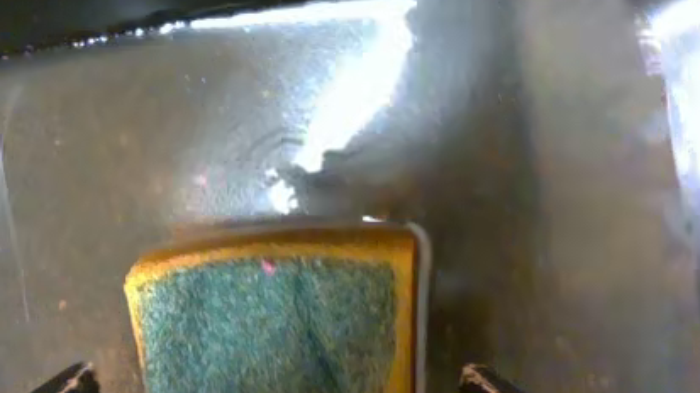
Q1. Please report the distance between the lens and the sponge at pixel <273, 337>. Report lengths in inches. A rough figure will do.
A1. 3

Q2. What distance separates point <563, 170> from point <304, 47>, in inches? A rough figure will do.
A2. 2

Q3. I want to know how far point <359, 392> is from the camera. Report lengths in inches. A rough figure will do.
A3. 3

Q4. Is point <382, 388> nearer to the camera than point <563, 170>, or the other way round?
A4. point <382, 388>

Q5. Point <192, 351> vs point <304, 47>: is the first one farther from the camera? Answer yes or no.
A5. No

